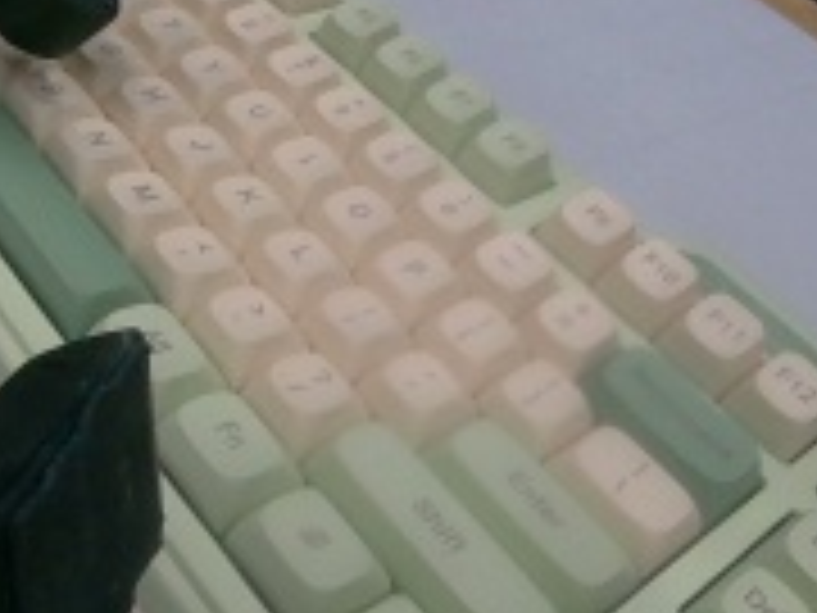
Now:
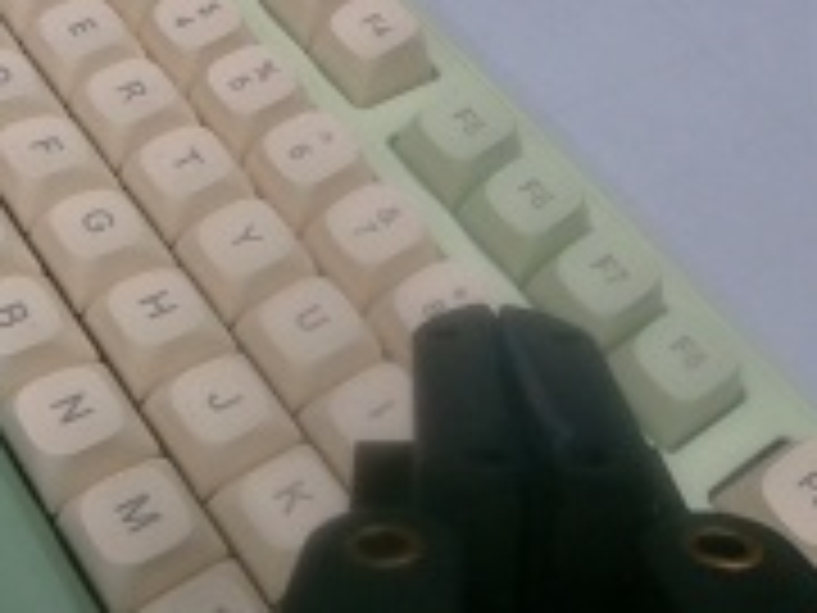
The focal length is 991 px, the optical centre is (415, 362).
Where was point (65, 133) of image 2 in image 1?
hidden
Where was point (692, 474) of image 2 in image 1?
[518, 219]
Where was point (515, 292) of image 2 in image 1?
[397, 117]
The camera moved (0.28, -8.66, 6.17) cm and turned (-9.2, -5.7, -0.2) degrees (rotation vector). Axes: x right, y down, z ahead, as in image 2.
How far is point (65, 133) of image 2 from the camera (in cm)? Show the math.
In image 1: hidden, so can't triangulate
Estimated depth ≈ 16.7 cm
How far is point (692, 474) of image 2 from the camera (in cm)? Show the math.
In image 1: (518, 219)
Lens distortion: small
Without the rotation = (518, 219) rotated by (9.2, 5.7, 0.2) degrees = (626, 48)
Parallax in y = 48 − 474 = -426 px
Pixels from centre = 48 − 362 = -314 px
Depth = (focal length × move down − pixels from centre × move ahead) ÷ parallax = (991 × (-8.66) − (-314) × 6.17) ÷ (-426) = (-8582.06 − (-1937.38)) ÷ (-426) = -6644.68 ÷ (-426) = 15.6 cm
